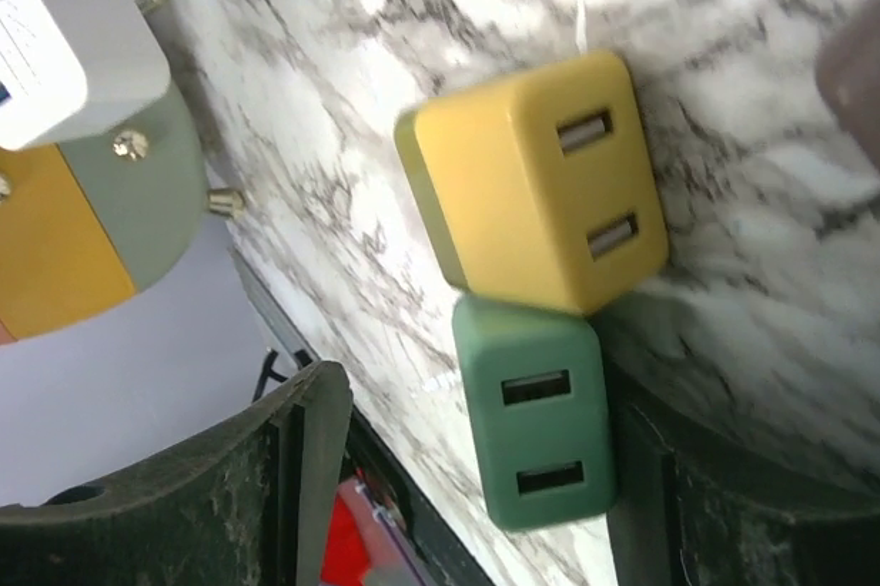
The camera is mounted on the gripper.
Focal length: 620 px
1. Were the photo reflected across its vertical midline, where would the white power strip end up, right or left?
right
2. For a person facing the camera, which one is on their left, the white power strip or the yellow plug?
the yellow plug
3. A robot reported the yellow plug as the less distant object compared with the white power strip. Was that report accurate?
yes
